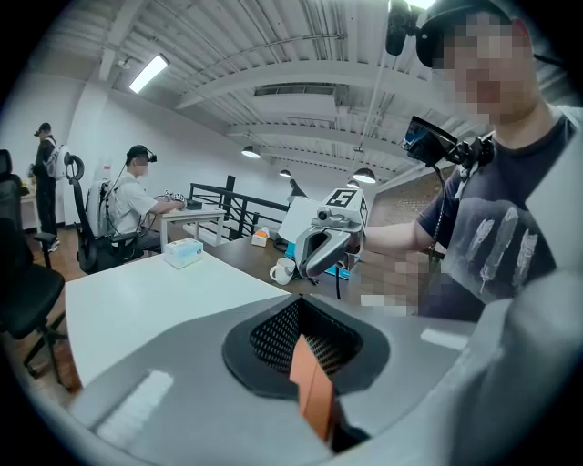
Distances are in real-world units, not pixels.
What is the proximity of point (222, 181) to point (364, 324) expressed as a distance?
4483mm

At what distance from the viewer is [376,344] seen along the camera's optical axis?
0.05 meters

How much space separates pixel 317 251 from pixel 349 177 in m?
5.06

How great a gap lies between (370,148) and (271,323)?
347.5 cm

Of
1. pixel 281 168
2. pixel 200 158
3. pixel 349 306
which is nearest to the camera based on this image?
pixel 349 306

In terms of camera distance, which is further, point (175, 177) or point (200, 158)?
point (200, 158)

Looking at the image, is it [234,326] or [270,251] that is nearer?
[234,326]

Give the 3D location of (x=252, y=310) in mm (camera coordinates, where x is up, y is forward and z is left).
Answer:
(-52, 79, 27)

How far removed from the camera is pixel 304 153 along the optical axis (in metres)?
4.31

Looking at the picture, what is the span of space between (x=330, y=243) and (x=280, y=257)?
62.5cm

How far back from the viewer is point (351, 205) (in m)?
0.23

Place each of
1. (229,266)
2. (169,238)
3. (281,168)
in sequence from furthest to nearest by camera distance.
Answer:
(281,168), (169,238), (229,266)

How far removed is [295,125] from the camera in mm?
2832

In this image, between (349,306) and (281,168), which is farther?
(281,168)

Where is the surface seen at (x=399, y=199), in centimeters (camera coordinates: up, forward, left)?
(80.8, 307.9, -275.9)

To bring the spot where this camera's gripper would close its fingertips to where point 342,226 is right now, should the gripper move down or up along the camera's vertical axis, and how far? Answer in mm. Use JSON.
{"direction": "up", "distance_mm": 61}

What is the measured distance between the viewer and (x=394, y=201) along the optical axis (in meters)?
3.29

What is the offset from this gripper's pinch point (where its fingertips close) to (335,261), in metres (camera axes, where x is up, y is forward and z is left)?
(0.004, 0.096, -0.056)

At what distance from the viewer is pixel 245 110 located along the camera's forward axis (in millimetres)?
2462

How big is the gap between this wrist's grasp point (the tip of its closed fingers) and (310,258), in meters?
0.09

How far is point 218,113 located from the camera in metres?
2.58

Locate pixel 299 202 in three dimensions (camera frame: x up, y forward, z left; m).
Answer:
(0.109, 0.531, -0.018)

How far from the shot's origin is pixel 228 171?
3.75 metres

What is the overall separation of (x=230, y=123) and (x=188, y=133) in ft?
4.21

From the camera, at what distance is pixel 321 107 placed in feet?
5.76

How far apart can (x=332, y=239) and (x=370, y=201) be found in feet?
17.16

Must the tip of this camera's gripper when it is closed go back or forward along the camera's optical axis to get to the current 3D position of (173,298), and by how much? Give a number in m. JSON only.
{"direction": "forward", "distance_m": 0.200}
